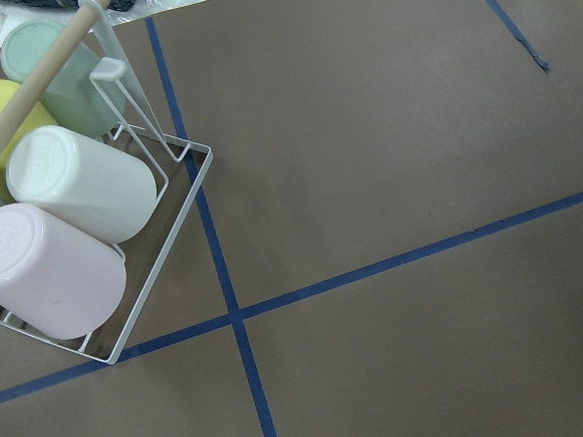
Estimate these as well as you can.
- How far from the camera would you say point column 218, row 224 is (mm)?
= 458
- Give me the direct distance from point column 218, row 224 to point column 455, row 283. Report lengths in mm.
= 229
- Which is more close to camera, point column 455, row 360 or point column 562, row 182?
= point column 455, row 360
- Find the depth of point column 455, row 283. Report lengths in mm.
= 422
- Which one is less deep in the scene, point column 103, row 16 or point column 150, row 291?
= point column 103, row 16
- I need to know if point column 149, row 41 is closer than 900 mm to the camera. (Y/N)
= Y.
